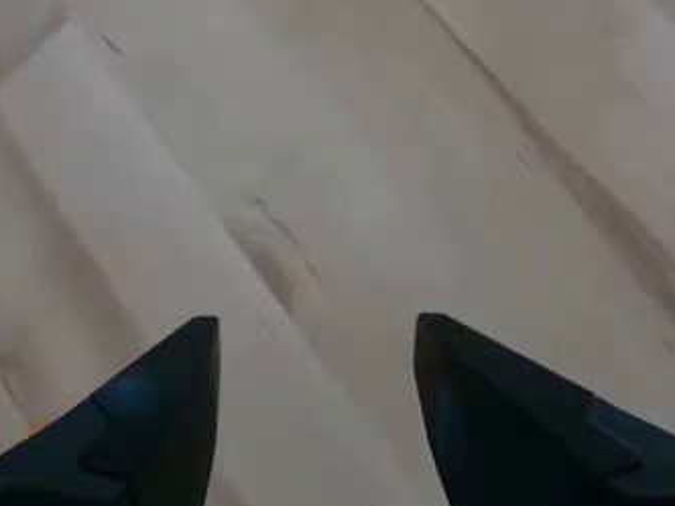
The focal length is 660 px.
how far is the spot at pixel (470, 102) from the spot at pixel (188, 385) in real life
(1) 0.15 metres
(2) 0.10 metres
(1) 0.15 metres
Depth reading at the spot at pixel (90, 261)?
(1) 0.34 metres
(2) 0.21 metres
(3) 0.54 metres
(2) 0.21 metres
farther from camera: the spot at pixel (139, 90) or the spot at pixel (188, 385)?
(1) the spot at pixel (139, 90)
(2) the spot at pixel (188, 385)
(1) the spot at pixel (139, 90)
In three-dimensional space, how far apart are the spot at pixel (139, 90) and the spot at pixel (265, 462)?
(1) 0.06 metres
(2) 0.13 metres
(2) 0.13 metres
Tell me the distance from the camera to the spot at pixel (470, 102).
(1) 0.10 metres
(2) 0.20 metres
(2) 0.20 metres
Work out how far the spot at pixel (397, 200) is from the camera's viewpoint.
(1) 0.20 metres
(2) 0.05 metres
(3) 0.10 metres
(1) 0.20 metres
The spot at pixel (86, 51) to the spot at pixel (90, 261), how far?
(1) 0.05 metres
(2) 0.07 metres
(2) 0.07 metres
